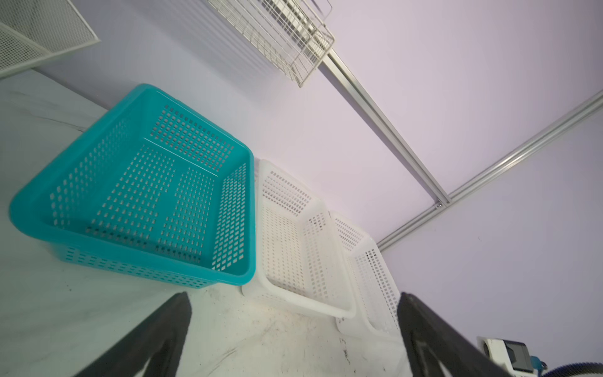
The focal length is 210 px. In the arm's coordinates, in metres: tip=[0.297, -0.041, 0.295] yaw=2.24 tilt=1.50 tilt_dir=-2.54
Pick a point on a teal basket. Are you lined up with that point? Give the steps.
Teal basket: pixel (139, 204)
Going straight down, the gripper lands: below the picture
Gap right in the picture ≈ -0.113 m
Gap up in the picture ≈ 0.245 m
Picture right, in the arm's axes = (cos(yaw), sin(yaw)) = (cos(2.24), sin(2.24)) = (-0.620, 0.784)
Picture up, in the arm's axes = (-sin(yaw), cos(yaw)) = (-0.784, -0.620)
Move = gap right × picture right + gap up × picture up = -0.113 × (-0.620, 0.784) + 0.245 × (-0.784, -0.620) = (-0.122, -0.240) m
New position = tip + move = (0.297, -0.041) + (-0.122, -0.240) = (0.175, -0.281) m
Length of the move = √((-0.122)² + (-0.240)²) = 0.269 m
Lined up (within 0.02 m)? 0.269 ≥ 0.02, so no
